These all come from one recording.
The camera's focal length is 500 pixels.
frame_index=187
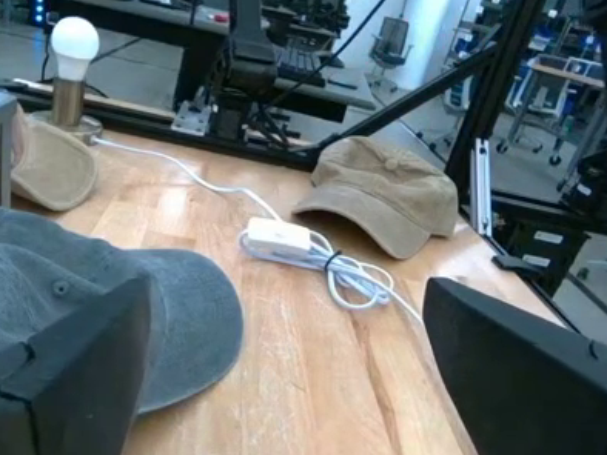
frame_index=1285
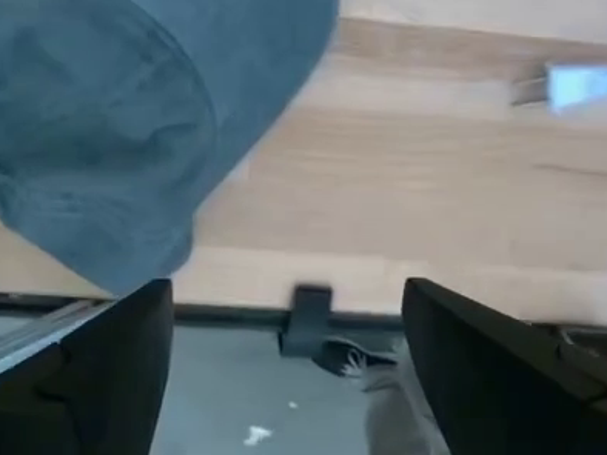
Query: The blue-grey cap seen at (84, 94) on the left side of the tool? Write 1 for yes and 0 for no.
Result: 1
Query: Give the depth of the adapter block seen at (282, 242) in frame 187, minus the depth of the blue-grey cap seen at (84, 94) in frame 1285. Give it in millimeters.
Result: 257 millimetres
